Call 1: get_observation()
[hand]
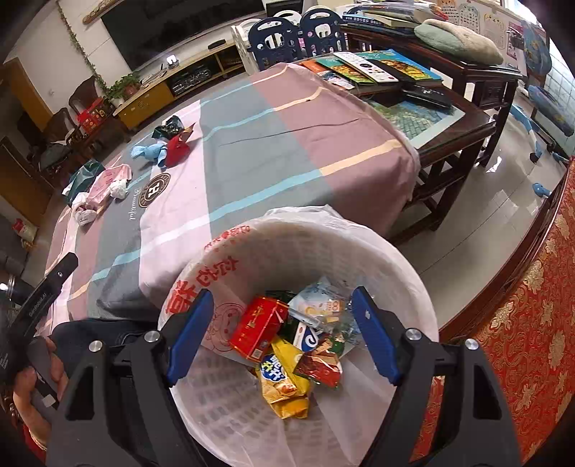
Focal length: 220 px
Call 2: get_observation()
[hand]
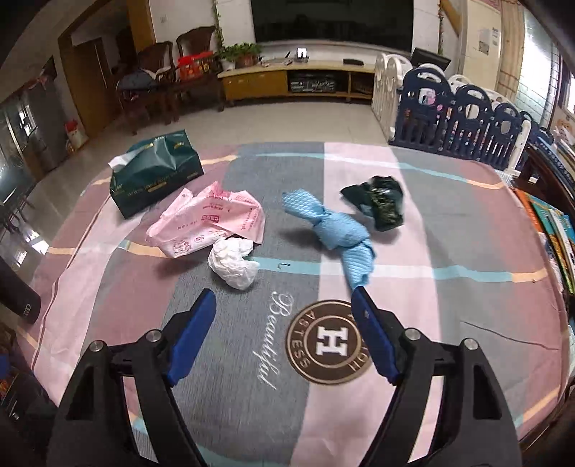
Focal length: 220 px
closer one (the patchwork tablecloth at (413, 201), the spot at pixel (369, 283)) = spot at pixel (369, 283)
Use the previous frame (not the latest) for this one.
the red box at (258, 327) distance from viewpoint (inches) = 10.5
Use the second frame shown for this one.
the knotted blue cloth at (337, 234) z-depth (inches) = 8.6
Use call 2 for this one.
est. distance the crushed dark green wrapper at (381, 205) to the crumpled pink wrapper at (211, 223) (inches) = 7.4
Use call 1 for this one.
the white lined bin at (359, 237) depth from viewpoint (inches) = 8.0
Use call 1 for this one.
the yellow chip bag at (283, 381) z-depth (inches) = 9.2
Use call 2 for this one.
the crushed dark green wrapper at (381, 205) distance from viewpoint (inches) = 8.7
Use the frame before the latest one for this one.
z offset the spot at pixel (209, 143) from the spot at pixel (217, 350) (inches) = 4.4
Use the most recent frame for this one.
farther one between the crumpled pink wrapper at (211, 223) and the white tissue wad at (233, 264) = crumpled pink wrapper
